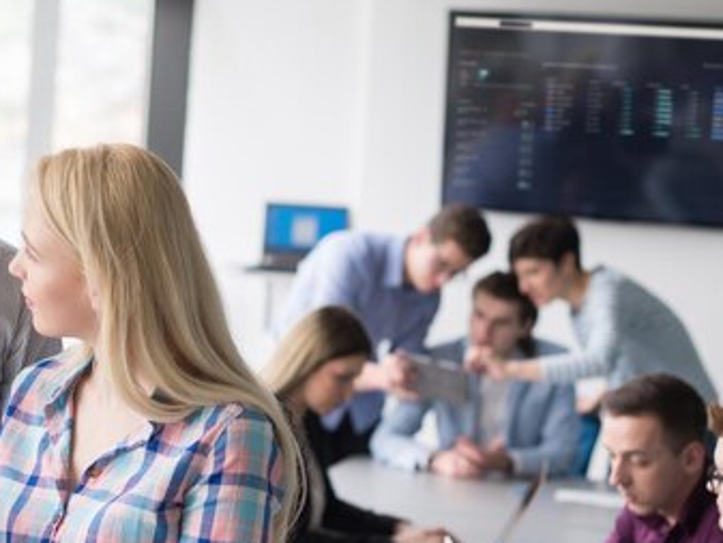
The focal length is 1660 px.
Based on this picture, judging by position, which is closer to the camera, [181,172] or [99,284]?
[99,284]

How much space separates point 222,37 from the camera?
7.35 m

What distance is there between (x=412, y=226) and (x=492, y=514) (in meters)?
2.84

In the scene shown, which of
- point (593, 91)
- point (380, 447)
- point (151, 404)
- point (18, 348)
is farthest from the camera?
point (593, 91)

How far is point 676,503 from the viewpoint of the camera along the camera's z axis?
11.4 feet

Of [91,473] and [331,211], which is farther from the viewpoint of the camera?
[331,211]

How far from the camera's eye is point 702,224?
7.02 m

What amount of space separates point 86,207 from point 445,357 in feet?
12.8

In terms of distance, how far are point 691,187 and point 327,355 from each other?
3412 millimetres

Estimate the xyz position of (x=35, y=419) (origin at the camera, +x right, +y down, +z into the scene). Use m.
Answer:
(-0.37, 0.17, 1.88)

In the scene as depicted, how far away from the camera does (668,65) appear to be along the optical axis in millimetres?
6968

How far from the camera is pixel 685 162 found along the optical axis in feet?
22.9

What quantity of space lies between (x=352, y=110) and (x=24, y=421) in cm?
551

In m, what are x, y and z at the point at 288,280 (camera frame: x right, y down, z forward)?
(-0.32, 0.04, 7.32)

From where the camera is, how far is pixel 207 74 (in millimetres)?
7370

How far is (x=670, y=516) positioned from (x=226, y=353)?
1885 millimetres

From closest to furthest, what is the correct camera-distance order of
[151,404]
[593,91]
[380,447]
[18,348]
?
[151,404] → [18,348] → [380,447] → [593,91]

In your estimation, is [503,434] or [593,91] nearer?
[503,434]

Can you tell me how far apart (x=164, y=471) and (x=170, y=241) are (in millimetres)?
246

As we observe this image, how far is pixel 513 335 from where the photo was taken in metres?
5.32

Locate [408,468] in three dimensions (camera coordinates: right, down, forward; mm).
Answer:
(143, 598, 5038)

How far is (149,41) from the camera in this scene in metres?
7.30

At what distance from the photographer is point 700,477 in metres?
3.51
